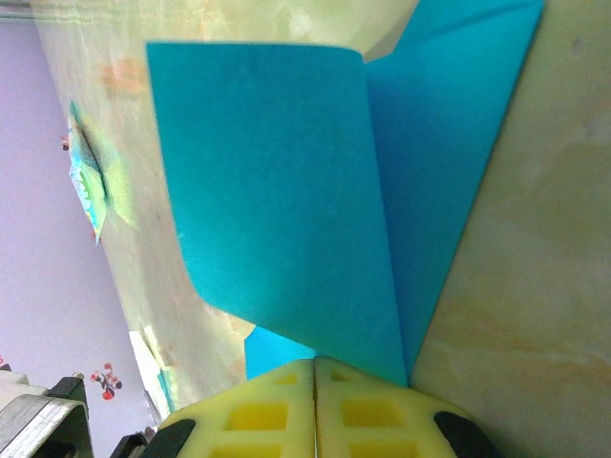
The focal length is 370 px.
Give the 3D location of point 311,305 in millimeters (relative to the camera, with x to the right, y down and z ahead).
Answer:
(1, 14, 66)

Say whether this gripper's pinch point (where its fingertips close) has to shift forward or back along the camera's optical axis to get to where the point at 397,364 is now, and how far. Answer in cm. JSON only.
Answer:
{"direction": "back", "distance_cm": 2.0}

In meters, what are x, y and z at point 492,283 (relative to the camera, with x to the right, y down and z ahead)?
(0.027, 0.008, 0.054)

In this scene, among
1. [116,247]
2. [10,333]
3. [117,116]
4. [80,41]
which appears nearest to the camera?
[117,116]

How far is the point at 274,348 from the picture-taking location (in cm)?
11.4

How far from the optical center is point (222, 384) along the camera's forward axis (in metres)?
0.201

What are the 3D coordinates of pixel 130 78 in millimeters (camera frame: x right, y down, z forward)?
(-93, -79, 192)

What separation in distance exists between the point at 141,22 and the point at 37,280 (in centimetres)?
65.3

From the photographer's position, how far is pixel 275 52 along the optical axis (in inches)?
1.94

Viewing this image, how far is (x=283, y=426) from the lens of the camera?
0.071 metres

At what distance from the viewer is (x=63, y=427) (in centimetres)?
13.0

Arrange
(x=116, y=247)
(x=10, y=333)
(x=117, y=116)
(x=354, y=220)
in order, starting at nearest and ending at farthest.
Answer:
(x=354, y=220) < (x=117, y=116) < (x=116, y=247) < (x=10, y=333)

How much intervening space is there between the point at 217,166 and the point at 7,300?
756 millimetres

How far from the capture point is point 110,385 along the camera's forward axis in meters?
0.695

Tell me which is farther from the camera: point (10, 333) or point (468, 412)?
point (10, 333)

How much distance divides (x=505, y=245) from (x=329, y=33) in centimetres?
4.8

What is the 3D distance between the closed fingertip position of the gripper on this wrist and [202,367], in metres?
0.161

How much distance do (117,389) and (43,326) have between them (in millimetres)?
179

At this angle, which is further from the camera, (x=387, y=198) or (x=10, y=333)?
(x=10, y=333)

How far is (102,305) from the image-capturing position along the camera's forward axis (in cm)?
69.1

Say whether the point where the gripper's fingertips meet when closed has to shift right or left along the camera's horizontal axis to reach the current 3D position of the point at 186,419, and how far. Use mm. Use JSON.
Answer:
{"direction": "left", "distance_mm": 23}

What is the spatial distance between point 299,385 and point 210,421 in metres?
0.019

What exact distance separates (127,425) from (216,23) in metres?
0.815

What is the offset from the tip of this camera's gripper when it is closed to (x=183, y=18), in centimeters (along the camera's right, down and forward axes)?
(-4.2, -10.4, 2.5)

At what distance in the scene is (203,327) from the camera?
7.95 inches

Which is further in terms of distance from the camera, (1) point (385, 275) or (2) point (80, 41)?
(2) point (80, 41)

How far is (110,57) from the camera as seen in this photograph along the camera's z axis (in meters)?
0.216
